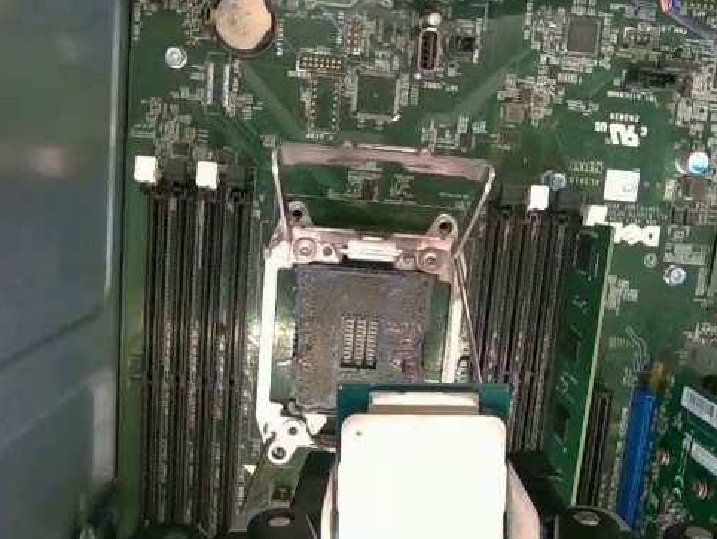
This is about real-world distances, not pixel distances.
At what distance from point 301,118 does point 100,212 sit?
78 mm

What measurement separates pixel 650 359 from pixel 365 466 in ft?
0.472

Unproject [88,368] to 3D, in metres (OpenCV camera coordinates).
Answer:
(-0.094, 0.034, 0.211)

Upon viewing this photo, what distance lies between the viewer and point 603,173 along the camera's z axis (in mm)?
222

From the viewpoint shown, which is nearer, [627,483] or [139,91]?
[139,91]

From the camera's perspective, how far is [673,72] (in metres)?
0.205

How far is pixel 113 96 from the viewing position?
0.209m

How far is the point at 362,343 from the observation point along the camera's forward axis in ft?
0.744

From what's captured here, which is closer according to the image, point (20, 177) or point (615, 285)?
point (20, 177)

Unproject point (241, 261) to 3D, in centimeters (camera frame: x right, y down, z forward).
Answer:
(-4.4, -0.3, 22.5)

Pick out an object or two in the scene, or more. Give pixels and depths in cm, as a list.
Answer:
- cpu [412,486]: 15.2 cm

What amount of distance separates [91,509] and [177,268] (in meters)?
0.099

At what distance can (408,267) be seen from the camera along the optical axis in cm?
22.3

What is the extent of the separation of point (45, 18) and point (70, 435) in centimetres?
13.3

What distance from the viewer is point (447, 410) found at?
155mm

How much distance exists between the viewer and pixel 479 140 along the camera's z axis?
219 mm

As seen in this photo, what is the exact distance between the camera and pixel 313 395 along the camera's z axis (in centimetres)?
23.1

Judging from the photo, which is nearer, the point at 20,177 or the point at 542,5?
the point at 20,177
